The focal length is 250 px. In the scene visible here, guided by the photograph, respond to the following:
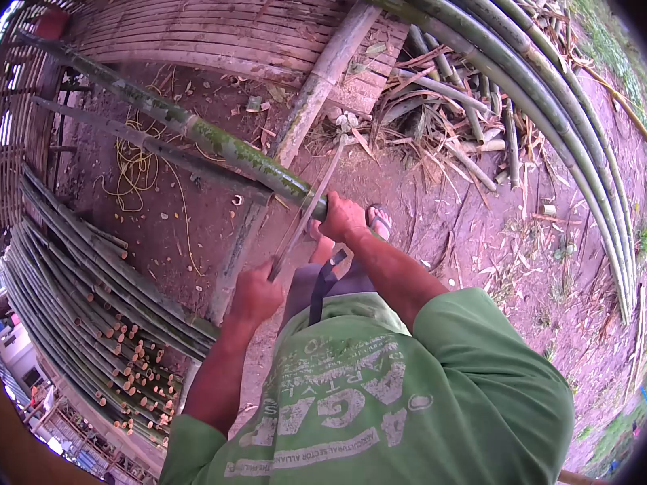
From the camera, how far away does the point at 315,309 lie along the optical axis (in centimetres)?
46.6

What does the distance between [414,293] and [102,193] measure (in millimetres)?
2083

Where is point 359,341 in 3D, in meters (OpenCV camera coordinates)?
(0.046, 0.122, 0.291)

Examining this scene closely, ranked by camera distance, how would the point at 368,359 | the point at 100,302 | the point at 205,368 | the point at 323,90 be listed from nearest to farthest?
the point at 368,359 → the point at 205,368 → the point at 323,90 → the point at 100,302

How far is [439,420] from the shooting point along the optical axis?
13.4 cm

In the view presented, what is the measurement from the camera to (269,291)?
1.238 feet

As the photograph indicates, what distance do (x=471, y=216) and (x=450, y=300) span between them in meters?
1.076

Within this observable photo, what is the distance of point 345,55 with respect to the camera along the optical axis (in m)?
0.427

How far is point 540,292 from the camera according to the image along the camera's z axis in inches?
47.88

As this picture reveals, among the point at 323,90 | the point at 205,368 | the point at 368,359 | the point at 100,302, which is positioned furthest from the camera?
the point at 100,302

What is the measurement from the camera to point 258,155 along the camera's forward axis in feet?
1.582

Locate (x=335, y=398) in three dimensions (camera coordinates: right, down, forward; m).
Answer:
(0.015, 0.160, 0.220)

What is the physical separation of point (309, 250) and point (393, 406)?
1.081m

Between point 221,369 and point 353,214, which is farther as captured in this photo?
point 353,214

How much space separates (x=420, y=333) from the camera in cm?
27.6

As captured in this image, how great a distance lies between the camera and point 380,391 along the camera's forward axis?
202mm

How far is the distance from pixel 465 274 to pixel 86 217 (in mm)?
2738

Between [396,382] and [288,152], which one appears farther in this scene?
[288,152]

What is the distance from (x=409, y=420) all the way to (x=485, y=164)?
127.6 cm

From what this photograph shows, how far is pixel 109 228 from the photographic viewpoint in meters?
1.340

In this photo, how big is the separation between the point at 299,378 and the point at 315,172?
1.013 metres

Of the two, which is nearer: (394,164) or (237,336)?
(237,336)

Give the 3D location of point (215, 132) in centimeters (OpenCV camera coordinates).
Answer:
(-22.4, -23.2, 45.1)
